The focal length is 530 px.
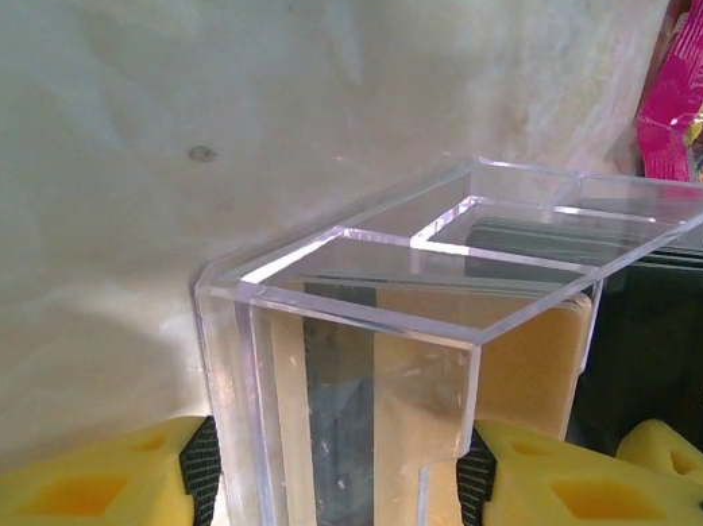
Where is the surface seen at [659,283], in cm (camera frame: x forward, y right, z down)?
(11.2, 6.4, 0.4)

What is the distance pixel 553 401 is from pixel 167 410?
0.232 feet

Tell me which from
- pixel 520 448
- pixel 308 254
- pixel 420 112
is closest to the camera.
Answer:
pixel 520 448

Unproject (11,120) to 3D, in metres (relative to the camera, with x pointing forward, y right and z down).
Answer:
(0.065, -0.043, -0.018)

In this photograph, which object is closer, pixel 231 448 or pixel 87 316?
pixel 87 316

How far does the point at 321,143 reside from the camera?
107 mm

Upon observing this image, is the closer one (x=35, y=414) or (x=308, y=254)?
(x=35, y=414)

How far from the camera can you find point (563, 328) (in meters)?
0.09

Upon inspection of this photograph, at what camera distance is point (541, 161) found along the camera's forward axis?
0.19 meters

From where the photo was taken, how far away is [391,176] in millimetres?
128

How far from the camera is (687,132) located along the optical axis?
0.26m

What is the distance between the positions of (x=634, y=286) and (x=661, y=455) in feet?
0.12

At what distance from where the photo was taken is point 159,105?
7.9 cm

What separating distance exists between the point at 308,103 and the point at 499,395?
0.216ft

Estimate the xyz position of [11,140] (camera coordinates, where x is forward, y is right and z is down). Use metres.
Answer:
(0.065, -0.043, -0.016)

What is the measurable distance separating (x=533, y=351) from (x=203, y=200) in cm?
6.3

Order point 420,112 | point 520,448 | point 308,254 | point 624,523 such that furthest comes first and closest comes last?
point 420,112 → point 308,254 → point 520,448 → point 624,523

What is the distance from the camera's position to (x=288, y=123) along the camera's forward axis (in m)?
0.10

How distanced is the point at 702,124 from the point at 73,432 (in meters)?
0.30

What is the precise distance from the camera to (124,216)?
80 millimetres

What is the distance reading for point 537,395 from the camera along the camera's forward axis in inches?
3.85

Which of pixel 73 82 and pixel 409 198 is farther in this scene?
pixel 409 198

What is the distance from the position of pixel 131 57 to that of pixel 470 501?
0.09 metres
